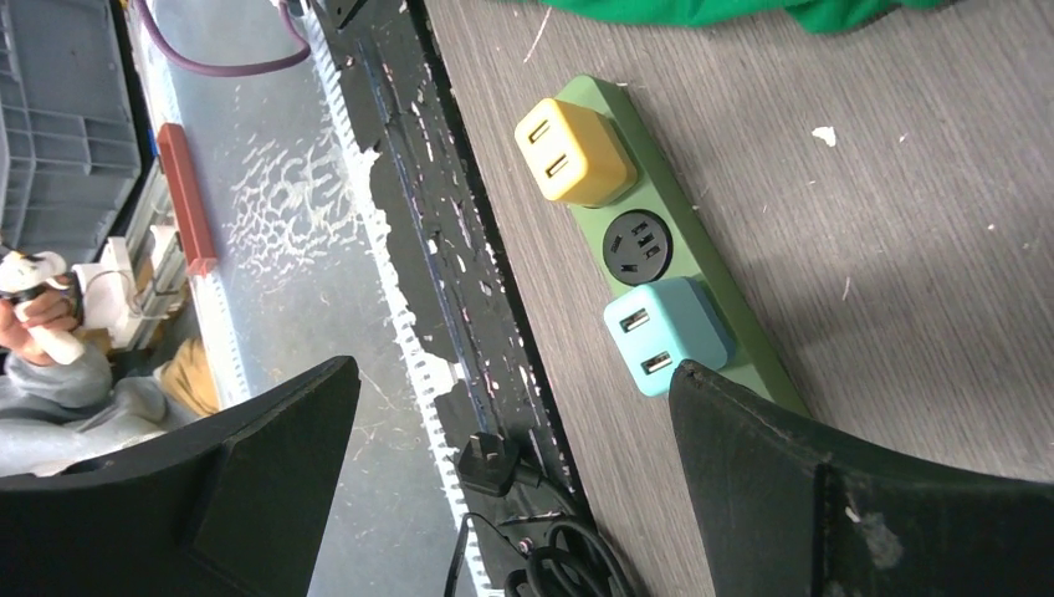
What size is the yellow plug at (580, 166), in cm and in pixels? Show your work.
True span ≈ 5.4 cm
Endpoints: (543, 99), (602, 205)
Span in pixels = sqrt((602 - 543)^2 + (205 - 99)^2) = 121 px
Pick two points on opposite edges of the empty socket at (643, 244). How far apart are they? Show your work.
True span ≈ 3.5 cm
Endpoints: (603, 258), (671, 235)
Span in pixels = sqrt((671 - 603)^2 + (258 - 235)^2) = 72 px
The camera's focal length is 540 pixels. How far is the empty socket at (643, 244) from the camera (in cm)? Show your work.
Depth = focal length * true span / span in pixels = 540 * 3.5 / 72 = 26.2 cm
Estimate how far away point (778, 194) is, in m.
0.238
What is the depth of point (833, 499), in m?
0.071
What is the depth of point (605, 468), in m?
0.318
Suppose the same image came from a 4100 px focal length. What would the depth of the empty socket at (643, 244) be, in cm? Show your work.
Depth = focal length * true span / span in pixels = 4100 * 3.5 / 72 = 199.3 cm
